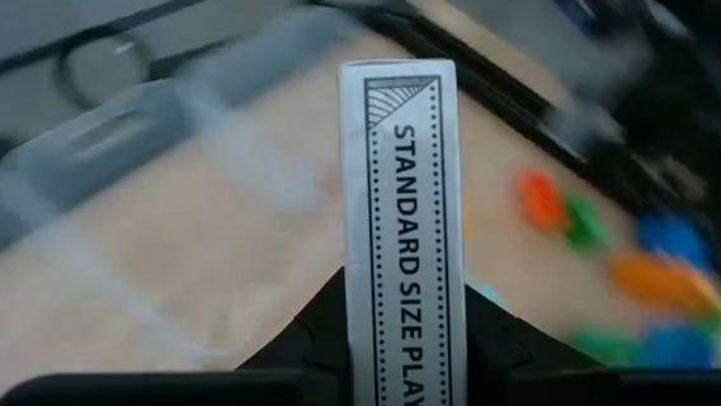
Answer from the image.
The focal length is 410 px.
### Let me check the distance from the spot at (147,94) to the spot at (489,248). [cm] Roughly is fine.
about 36 cm

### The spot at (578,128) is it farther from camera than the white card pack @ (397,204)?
yes

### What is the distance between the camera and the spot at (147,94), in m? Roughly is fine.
about 0.33 m

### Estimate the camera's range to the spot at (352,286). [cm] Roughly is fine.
about 7 cm

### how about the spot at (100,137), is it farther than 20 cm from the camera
yes

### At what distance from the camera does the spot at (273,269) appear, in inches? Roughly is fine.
about 14 in

